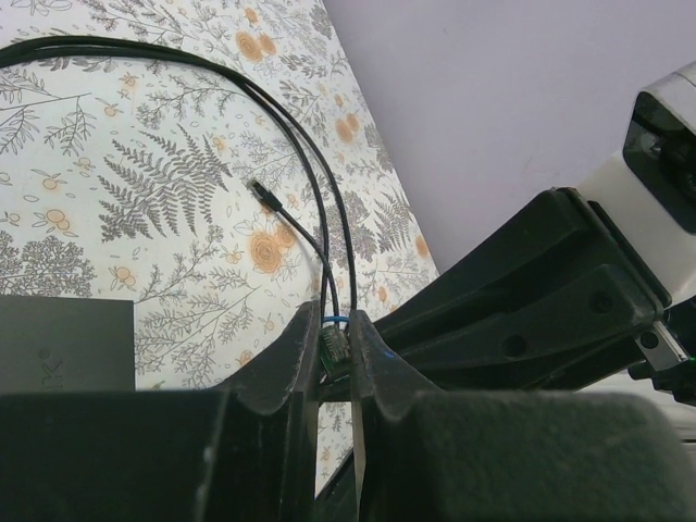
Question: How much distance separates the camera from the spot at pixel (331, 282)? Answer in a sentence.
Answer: The distance between the lens and the spot at pixel (331, 282) is 20.2 in.

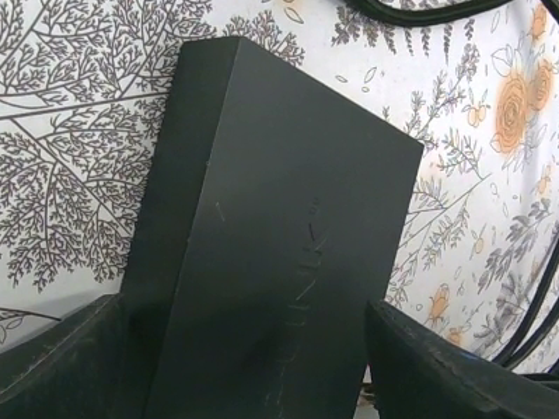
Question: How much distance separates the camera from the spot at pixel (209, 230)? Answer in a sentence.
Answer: The distance between the lens and the spot at pixel (209, 230) is 5.6 in.

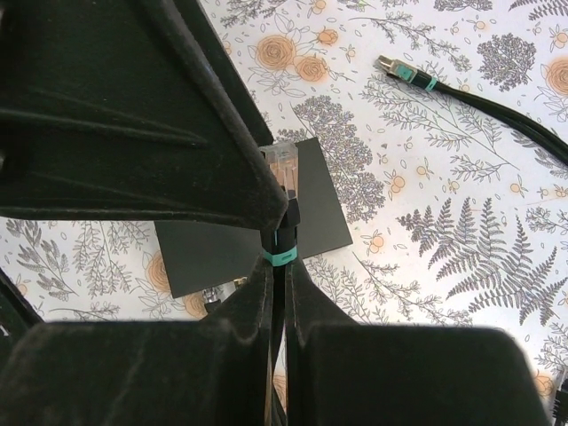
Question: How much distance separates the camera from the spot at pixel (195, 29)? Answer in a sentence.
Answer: The distance between the lens and the spot at pixel (195, 29) is 5.1 in.

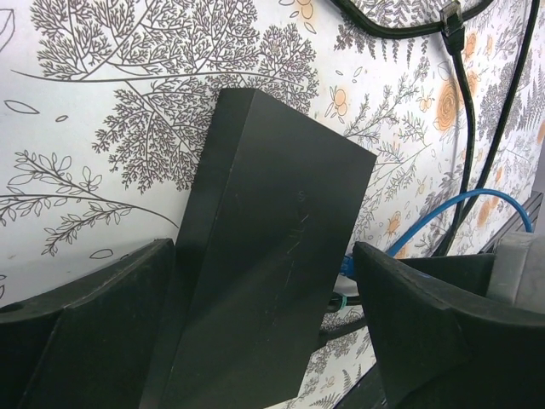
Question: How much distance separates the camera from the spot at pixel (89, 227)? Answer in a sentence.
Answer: The distance between the lens and the spot at pixel (89, 227) is 5.0 in.

